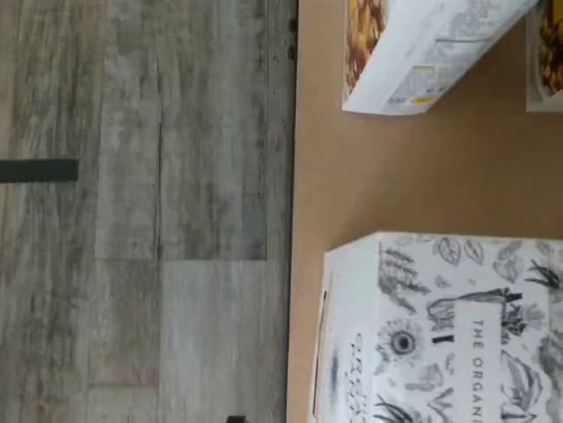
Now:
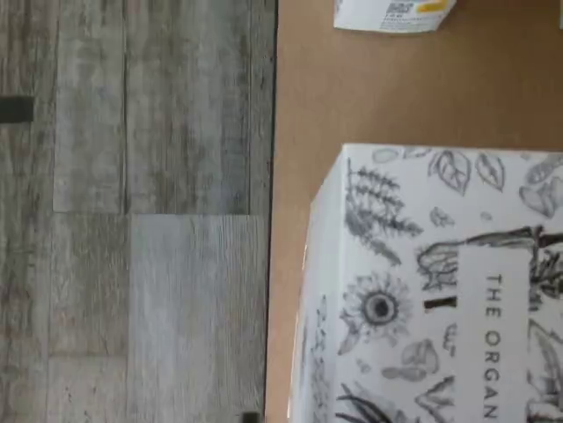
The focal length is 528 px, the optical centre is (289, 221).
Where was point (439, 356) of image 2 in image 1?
[443, 374]
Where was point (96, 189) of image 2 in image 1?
[133, 238]
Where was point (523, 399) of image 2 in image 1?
[499, 402]
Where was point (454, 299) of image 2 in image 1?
[452, 336]
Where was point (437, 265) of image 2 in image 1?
[440, 314]
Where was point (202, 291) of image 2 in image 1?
[225, 328]
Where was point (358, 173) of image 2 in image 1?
[386, 252]
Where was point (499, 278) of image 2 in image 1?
[481, 322]
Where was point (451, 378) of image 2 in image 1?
[451, 389]
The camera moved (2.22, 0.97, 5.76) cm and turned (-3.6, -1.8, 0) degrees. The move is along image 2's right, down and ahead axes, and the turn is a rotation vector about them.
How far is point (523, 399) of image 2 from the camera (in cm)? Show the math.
In image 1: (499, 402)
Lens distortion: small
Without the rotation = (499, 402) rotated by (3.6, 1.8, 0) degrees = (514, 368)
Disparity in y = 368 − 399 = -31 px
Pixels from centre = 368 − 221 = 147 px
Depth = (focal length × move down − pixels from centre × move ahead) ÷ disparity = (528 × 0.97 − 147 × 5.76) ÷ (-31) = (512.16 − 846.72) ÷ (-31) = -334.56 ÷ (-31) = 10.8 cm
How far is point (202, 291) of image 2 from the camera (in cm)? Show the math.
In image 1: (225, 328)
Lens distortion: small
Without the rotation = (225, 328) rotated by (3.6, 1.8, 0) degrees = (242, 294)
Disparity in x = 242 − 202 = 40 px
Pixels from centre = 242 − 289 = -47 px
Depth = (focal length × move right − pixels from centre × move ahead) ÷ disparity = (528 × 2.22 − (-47) × 5.76) ÷ 40 = (1172.16 − (-270.72)) ÷ 40 = 1442.88 ÷ 40 = 36.1 cm
